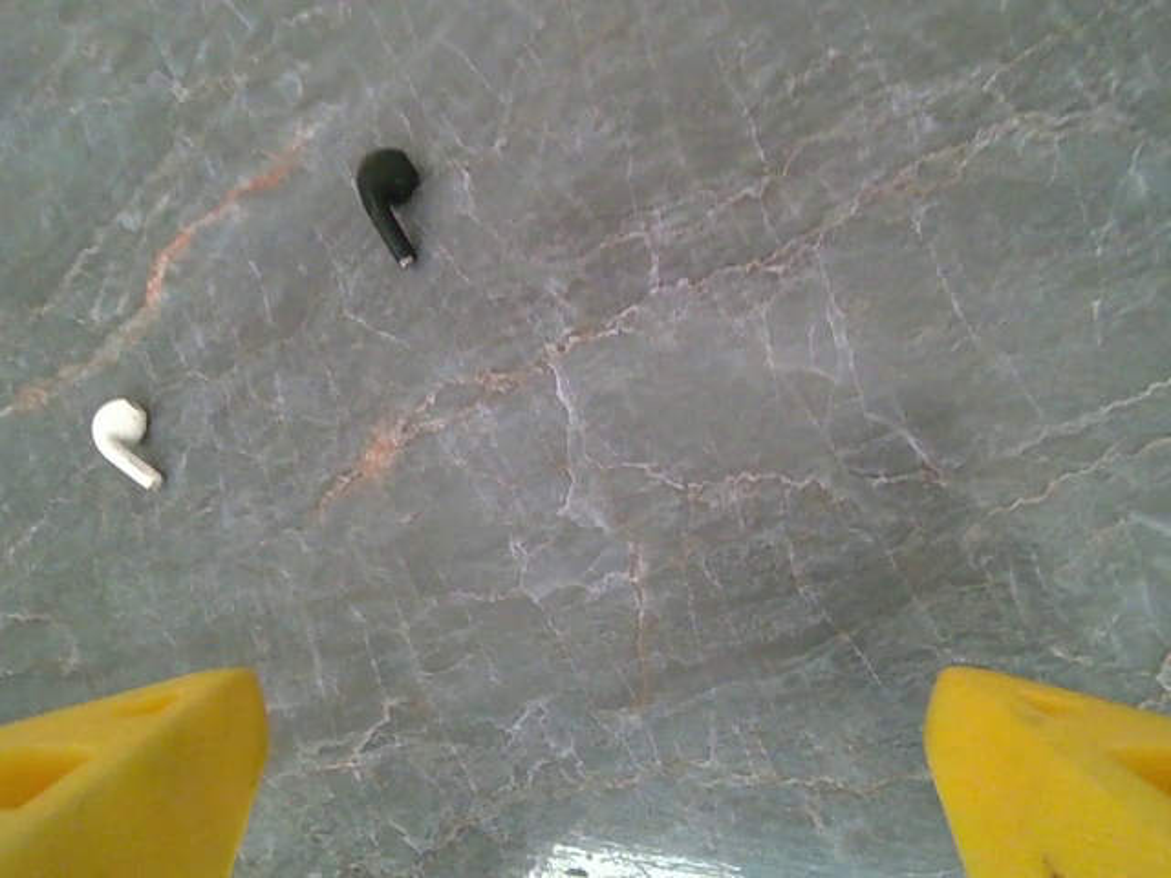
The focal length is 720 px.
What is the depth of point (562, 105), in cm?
19.0
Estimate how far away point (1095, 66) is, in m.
0.144
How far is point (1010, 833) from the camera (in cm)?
7.7
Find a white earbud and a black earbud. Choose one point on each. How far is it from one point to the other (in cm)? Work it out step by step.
White earbud: pixel (119, 421), depth ≈ 24.0 cm
Black earbud: pixel (388, 178), depth ≈ 20.1 cm
Gap across the image ≈ 12.3 cm
Depth gap = 24.0 - 20.1 = 3.9 cm
Distance = √(gap across the image² + depth gap²) = √(12.3² + 3.9²) = 12.9 cm
